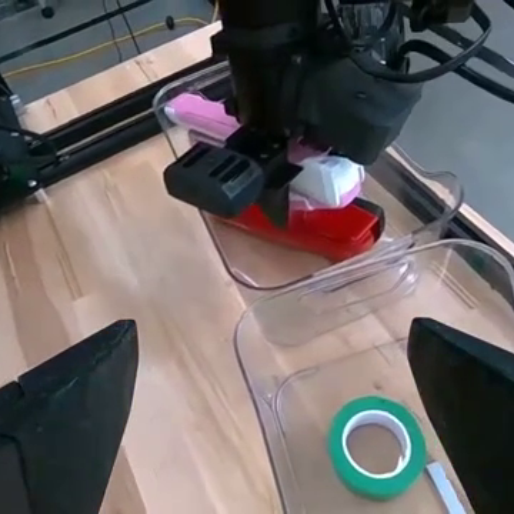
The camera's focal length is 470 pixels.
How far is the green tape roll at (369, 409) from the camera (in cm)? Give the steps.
Actual size ≈ 6.0 cm
Edge pixels: (329, 448), (424, 448)
Size in the image = 424 − 329 = 95 px
Distance = focal length × actual size / size in the image = 470 × 6.0 / 95 = 29.7 cm
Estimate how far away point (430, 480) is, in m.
0.304
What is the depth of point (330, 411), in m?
0.340
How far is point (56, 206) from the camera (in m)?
0.516
